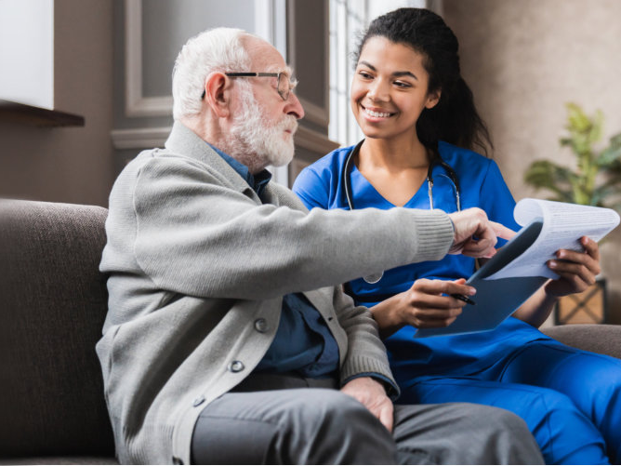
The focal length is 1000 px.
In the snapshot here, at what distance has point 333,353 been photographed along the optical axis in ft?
4.45

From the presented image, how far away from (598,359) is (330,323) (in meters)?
0.41

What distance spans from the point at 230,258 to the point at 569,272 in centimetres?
57

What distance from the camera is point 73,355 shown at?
1.37m

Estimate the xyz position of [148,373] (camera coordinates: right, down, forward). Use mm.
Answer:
(-196, 169, 1200)

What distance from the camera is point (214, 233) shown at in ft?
3.83

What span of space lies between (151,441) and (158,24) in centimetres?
172

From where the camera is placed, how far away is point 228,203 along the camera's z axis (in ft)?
3.96

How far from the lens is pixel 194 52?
4.60 feet

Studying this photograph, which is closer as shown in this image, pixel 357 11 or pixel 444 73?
pixel 444 73

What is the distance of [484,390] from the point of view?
1404 mm

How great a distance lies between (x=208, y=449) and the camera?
111 centimetres

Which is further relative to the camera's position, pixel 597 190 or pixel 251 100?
pixel 597 190

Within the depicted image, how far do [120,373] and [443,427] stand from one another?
40cm

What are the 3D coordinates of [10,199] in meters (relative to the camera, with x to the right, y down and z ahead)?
(-0.43, -0.05, 1.43)

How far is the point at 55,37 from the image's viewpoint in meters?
2.36

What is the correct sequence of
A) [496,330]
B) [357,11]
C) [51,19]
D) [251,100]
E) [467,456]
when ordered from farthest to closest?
1. [357,11]
2. [51,19]
3. [496,330]
4. [251,100]
5. [467,456]

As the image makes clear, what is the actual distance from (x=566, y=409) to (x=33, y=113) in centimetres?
143

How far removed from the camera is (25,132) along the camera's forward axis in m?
2.27

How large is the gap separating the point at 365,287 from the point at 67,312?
20.8 inches

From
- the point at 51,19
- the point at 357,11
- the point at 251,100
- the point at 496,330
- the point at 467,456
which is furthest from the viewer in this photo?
the point at 357,11

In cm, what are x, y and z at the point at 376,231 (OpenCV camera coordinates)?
(8, 0, 120)

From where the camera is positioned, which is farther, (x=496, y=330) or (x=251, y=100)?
(x=496, y=330)
